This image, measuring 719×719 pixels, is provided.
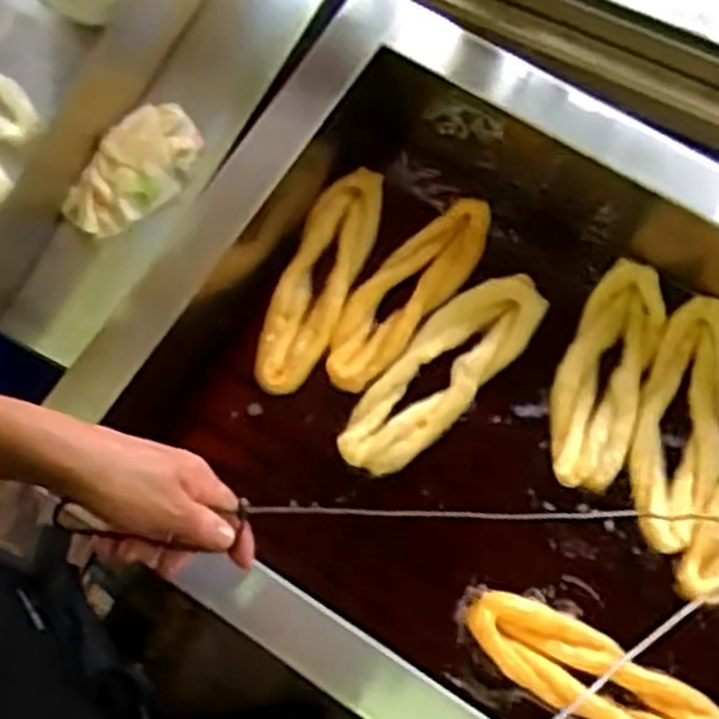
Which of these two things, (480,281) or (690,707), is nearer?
(690,707)

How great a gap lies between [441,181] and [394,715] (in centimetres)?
61.2

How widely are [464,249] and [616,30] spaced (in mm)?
278

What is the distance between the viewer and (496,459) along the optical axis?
91.4cm

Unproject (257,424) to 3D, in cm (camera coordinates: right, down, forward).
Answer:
(-10.1, 6.4, 94.5)

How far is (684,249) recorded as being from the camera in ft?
3.159

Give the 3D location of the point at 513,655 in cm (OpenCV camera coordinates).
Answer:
(12.6, 24.1, 77.6)

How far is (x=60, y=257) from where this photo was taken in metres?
0.865

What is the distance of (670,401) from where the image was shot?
3.077 ft

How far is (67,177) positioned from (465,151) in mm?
404

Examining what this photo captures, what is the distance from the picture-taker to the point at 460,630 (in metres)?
0.778

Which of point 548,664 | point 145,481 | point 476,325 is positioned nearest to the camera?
point 145,481

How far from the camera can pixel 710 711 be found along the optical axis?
80.5 cm

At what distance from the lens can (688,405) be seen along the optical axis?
0.931 metres

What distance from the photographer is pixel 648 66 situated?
3.381ft

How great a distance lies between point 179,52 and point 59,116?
0.592 feet

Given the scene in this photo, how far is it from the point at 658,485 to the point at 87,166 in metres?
0.620

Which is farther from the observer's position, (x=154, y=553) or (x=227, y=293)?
(x=227, y=293)

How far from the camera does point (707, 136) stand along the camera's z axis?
105.5 centimetres

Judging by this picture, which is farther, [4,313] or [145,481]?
[4,313]

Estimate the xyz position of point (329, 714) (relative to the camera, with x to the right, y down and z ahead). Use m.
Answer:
(-0.040, 0.472, 1.259)

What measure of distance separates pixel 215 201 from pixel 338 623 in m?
0.420

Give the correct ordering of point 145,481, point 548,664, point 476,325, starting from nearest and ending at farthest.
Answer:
point 145,481, point 548,664, point 476,325
